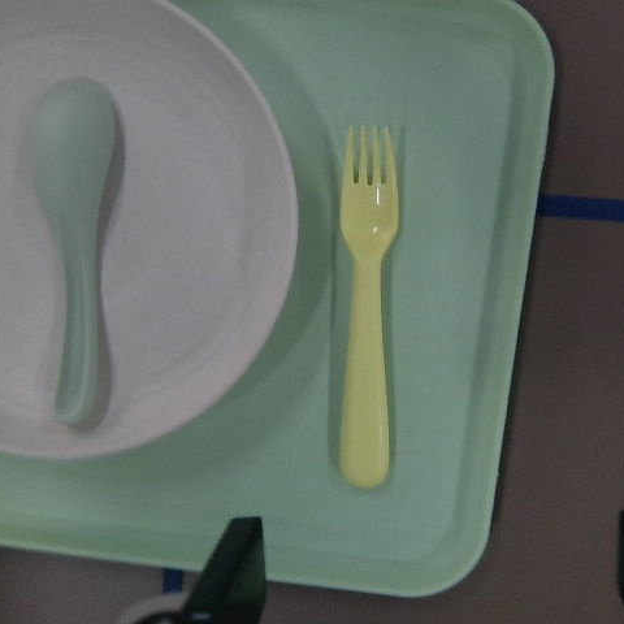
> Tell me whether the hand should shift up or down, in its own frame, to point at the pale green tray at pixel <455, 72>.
Up
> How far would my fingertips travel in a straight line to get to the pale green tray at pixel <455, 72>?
Around 19.4 centimeters
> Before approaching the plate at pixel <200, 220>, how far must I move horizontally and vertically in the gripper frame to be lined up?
Left by 9.7 centimeters and up by 8.8 centimeters
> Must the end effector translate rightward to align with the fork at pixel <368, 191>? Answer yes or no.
No
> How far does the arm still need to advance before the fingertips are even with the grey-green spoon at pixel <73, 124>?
Around 10.2 centimeters
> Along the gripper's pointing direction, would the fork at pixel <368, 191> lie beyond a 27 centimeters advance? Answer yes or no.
No
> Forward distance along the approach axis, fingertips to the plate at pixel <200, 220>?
Around 11.4 centimeters
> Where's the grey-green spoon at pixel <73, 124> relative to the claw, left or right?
Left
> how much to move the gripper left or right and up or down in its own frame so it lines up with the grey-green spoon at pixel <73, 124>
Left by 14.6 centimeters and up by 12.7 centimeters
